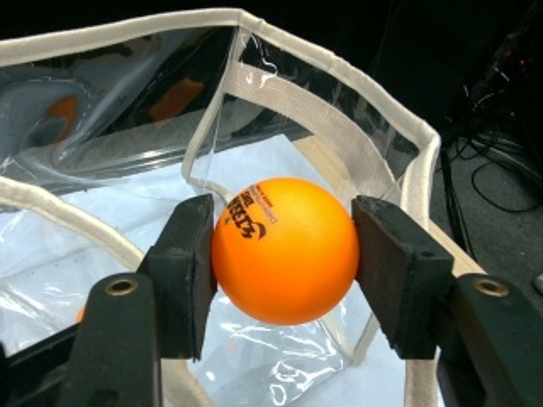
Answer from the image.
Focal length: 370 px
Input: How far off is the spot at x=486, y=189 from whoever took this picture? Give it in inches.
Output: 57.9 inches, roughly.
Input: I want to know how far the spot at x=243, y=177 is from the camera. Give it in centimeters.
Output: Somewhere near 41.6 centimeters.
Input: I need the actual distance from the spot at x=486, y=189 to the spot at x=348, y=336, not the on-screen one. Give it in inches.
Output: ~55.5 inches
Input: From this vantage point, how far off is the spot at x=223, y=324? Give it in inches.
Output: The spot at x=223, y=324 sits about 11.8 inches away.
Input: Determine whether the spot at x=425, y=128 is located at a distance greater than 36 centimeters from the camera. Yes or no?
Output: no
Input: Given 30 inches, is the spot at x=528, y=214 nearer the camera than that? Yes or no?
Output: no
